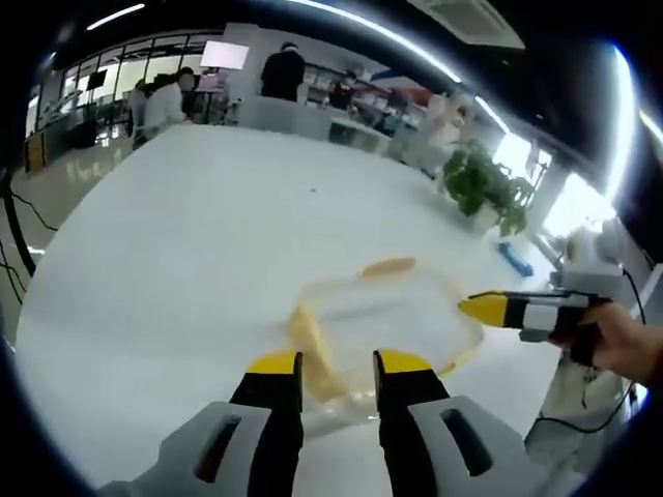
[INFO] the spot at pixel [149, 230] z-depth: 23.4 cm
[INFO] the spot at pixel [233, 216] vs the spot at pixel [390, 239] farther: the spot at pixel [390, 239]
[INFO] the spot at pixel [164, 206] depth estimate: 28.3 cm
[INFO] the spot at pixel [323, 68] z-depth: 343.2 cm
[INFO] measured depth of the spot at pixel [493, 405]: 18.2 cm
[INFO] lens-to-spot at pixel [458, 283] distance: 38.4 cm
